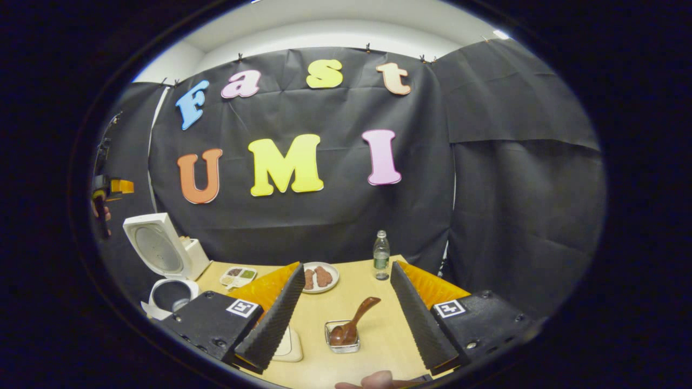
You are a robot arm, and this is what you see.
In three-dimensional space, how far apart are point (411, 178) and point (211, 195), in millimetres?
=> approx. 1061 mm
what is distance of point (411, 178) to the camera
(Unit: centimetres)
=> approx. 87.9 cm
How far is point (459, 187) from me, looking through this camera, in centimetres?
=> approx. 86.2 cm
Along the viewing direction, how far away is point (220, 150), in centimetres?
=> approx. 68.3 cm
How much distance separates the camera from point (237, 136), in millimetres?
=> approx. 704 mm
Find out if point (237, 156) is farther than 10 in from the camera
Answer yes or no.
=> yes
